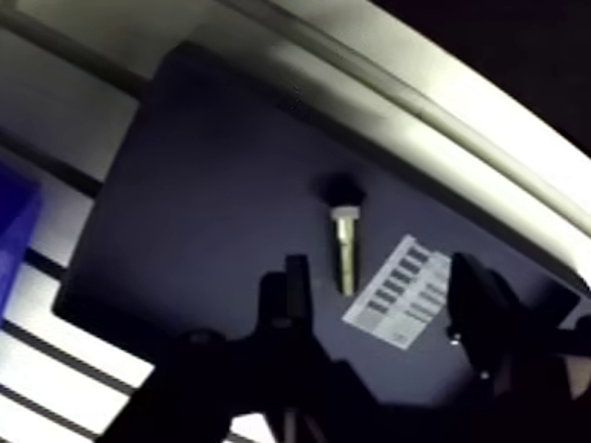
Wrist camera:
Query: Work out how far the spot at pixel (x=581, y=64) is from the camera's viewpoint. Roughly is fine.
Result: 105 cm
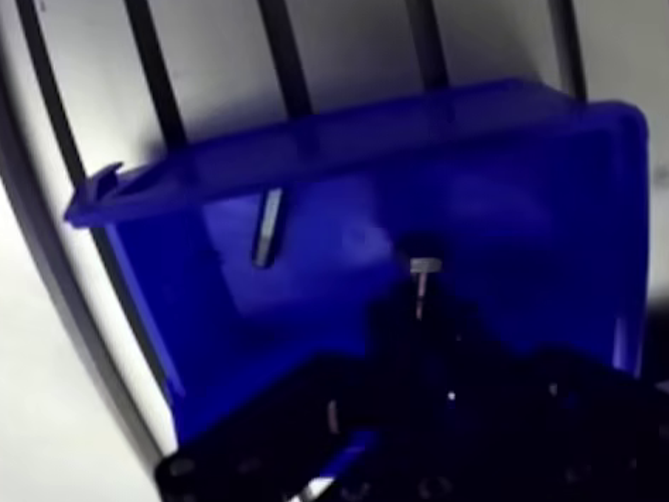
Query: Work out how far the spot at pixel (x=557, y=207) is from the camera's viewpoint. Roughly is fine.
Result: 19 cm
